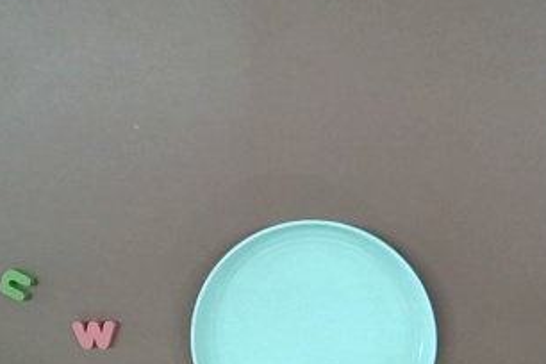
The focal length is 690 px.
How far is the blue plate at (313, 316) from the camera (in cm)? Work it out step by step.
Real span ≈ 19.7 cm
Opposite edges: (191, 339), (436, 339)
Span in pixels = 436 - 191 = 245 px
Depth = focal length * real span / span in pixels = 690 * 19.7 / 245 = 55.5 cm
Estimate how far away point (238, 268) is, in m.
0.561
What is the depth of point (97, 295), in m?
0.584
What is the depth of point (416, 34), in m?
0.541
